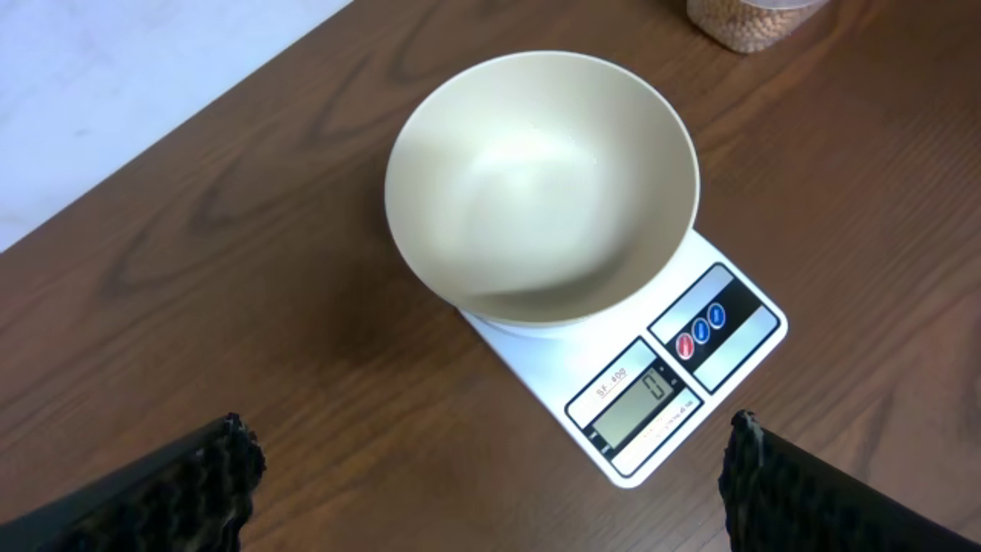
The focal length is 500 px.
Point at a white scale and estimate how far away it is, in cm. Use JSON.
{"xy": [632, 373], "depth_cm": 31.0}
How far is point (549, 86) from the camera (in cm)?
31.0
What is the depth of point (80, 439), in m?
0.351
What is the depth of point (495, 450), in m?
0.319
